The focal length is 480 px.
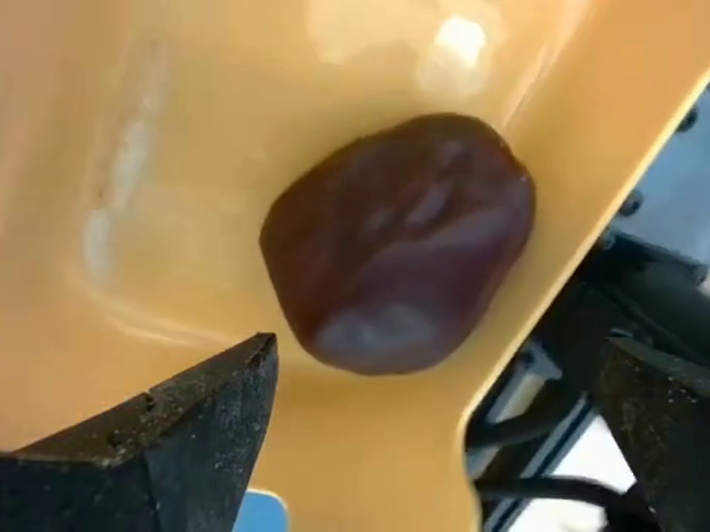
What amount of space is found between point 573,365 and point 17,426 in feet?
0.528

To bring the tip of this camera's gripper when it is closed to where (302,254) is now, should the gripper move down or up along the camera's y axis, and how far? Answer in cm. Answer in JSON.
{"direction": "up", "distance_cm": 2.2}

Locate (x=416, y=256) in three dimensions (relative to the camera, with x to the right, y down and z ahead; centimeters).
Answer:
(1.5, -0.2, 11.6)

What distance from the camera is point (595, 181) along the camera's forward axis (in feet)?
0.413

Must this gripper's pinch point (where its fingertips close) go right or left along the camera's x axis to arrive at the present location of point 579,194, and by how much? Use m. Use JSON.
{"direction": "right", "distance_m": 0.045}

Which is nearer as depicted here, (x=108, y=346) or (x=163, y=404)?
(x=163, y=404)

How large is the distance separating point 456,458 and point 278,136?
0.115 m

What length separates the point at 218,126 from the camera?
139mm

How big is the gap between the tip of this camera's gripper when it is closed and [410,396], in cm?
5.9

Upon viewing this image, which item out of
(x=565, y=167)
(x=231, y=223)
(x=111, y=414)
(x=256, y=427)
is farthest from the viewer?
(x=231, y=223)

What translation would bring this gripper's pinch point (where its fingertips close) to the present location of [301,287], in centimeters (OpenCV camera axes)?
(-3.2, -1.4, 1.8)

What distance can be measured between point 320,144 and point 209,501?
0.341 feet

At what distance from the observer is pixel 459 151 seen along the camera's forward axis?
0.116 m

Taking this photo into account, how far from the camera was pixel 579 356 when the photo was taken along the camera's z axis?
0.150 metres

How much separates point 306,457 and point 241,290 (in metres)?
0.060

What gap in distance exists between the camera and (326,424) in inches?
6.54

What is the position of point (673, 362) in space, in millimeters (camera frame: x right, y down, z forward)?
(58, 18, 82)

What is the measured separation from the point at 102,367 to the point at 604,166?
0.159m

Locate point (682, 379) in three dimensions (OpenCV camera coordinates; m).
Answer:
(0.054, 0.019, 0.075)

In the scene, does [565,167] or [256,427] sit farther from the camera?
[565,167]

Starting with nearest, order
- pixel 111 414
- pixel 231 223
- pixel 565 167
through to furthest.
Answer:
pixel 111 414 < pixel 565 167 < pixel 231 223

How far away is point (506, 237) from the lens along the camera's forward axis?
4.71 inches

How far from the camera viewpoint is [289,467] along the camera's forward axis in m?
0.153

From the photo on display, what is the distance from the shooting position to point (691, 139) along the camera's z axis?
5.83 inches

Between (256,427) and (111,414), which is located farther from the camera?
(256,427)

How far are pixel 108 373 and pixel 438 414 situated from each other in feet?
0.345

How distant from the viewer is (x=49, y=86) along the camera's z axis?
0.120 m
